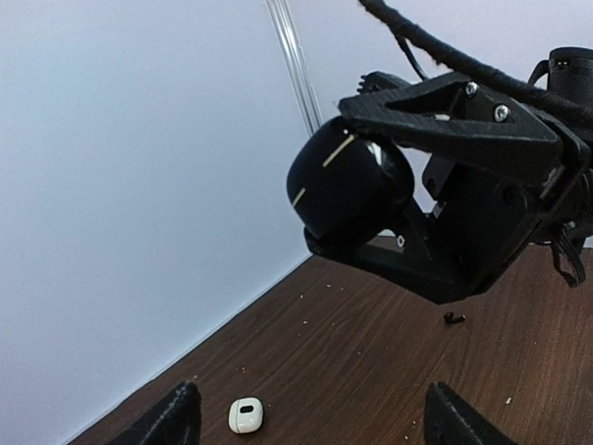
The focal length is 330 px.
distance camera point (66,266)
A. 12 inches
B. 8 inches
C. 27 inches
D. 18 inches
D
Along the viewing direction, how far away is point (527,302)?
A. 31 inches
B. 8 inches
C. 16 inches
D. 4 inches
C
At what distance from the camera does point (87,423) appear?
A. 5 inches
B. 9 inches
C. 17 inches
C
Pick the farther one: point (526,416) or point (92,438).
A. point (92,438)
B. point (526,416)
A
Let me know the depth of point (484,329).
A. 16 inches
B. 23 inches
A
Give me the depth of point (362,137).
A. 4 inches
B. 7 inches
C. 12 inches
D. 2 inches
A
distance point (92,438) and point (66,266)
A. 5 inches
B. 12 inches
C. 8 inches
B
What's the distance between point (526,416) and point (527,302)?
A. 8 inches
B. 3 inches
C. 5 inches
A
